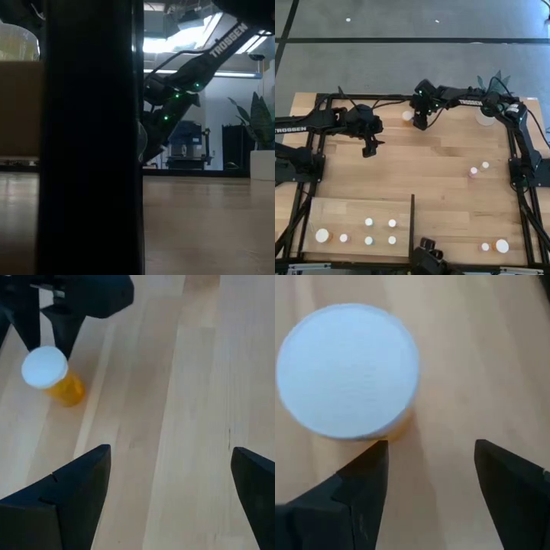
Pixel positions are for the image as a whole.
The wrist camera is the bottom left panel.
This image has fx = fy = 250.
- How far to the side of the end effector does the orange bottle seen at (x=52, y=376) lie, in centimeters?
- 10.6 centimetres left
